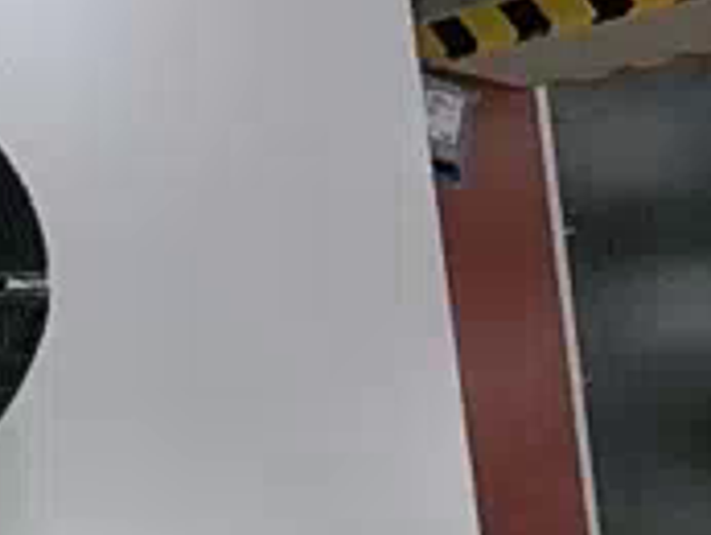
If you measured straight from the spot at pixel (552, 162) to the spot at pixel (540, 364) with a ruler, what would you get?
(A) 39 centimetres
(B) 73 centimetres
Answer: (B)
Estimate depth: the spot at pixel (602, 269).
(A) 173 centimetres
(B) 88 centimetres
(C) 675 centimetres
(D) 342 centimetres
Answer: (D)
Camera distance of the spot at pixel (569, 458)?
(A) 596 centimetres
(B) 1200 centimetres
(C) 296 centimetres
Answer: (C)
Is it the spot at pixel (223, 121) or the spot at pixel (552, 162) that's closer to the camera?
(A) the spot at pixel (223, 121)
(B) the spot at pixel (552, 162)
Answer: (A)
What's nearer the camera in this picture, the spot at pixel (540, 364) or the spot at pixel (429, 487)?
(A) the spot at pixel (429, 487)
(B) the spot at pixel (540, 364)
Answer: (A)
